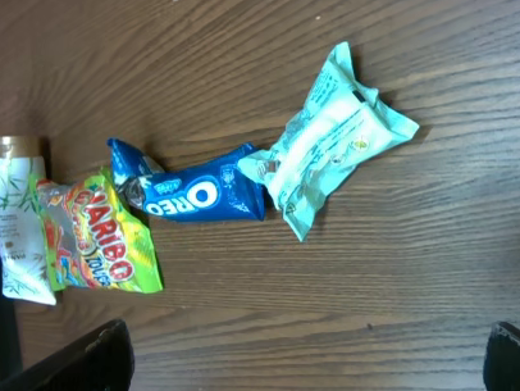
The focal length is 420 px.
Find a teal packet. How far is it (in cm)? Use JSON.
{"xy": [345, 127], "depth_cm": 26.1}
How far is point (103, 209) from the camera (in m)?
0.411
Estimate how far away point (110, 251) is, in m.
0.424
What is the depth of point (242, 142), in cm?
35.4
